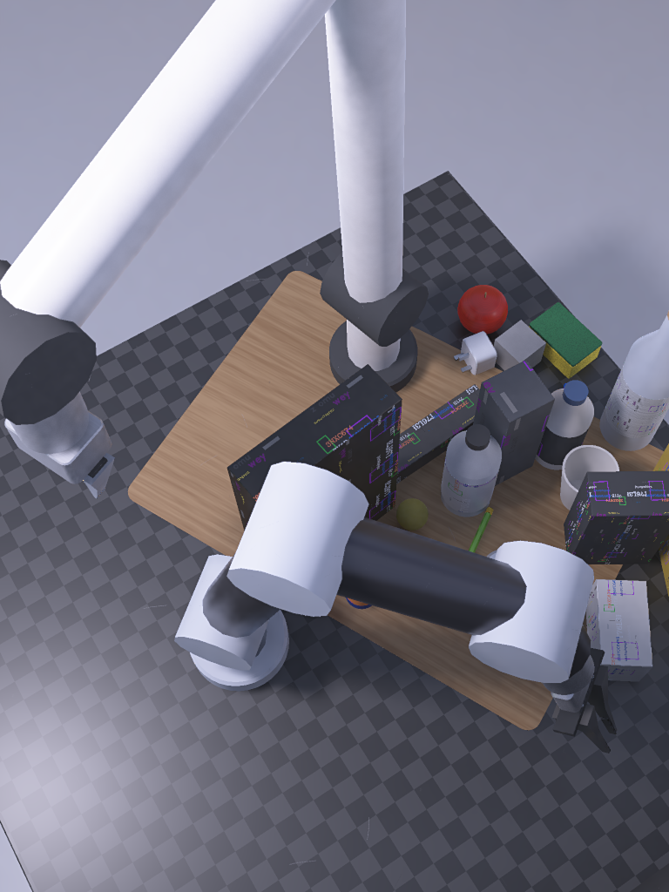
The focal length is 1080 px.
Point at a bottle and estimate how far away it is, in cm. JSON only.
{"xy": [470, 471], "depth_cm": 134.5}
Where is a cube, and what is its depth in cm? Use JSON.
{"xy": [518, 347], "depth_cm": 151.7}
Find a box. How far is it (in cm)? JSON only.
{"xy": [618, 517], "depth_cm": 128.0}
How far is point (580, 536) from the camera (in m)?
1.34
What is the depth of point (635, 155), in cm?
251.7
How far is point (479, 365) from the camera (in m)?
1.53
